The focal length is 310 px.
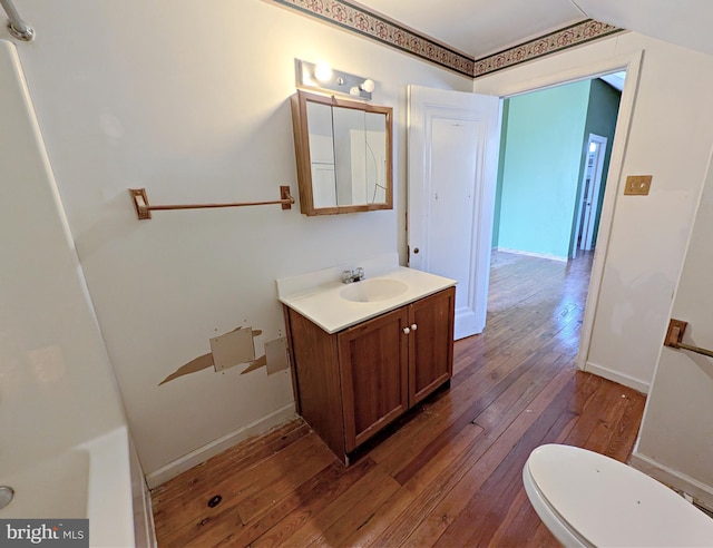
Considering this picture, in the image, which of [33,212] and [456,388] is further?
[456,388]

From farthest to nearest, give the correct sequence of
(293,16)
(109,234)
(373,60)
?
(373,60) → (293,16) → (109,234)

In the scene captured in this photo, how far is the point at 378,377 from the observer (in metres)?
1.58

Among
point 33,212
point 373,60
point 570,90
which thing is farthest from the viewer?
point 570,90

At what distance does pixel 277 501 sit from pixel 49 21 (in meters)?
2.00

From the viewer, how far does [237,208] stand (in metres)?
1.48

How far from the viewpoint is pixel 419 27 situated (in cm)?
192

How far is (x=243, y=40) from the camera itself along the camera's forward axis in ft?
4.50

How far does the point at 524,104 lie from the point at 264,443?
625cm

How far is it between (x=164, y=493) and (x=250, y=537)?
507 mm

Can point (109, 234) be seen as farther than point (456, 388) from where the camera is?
No

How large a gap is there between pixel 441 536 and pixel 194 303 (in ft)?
4.75

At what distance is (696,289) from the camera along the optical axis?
1220 mm

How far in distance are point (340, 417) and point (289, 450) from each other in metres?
0.44

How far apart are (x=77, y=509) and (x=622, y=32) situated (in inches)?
135

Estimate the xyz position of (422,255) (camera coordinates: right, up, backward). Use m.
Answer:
(0.50, 0.14, -2.33)

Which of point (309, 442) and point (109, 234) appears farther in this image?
point (309, 442)

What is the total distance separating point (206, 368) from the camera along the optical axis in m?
1.54

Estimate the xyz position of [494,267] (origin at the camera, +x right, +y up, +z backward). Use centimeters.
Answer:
(217, 10, -487)

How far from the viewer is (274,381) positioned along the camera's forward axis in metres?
1.79

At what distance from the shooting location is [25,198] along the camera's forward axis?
1.00 metres

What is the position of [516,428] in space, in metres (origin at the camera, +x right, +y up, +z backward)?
(0.91, -0.87, -1.75)

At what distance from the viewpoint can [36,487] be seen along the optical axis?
1.11 m
